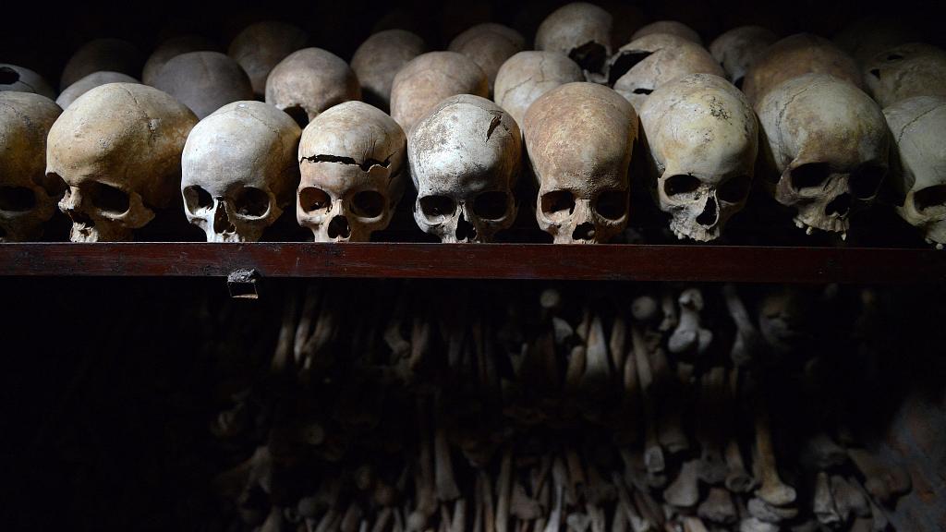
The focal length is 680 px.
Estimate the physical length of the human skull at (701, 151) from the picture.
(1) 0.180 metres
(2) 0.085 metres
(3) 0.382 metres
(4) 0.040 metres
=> 1
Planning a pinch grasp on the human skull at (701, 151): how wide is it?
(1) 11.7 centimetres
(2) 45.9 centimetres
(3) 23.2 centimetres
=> 1
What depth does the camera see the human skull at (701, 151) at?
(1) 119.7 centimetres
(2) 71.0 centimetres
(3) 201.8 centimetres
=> 2
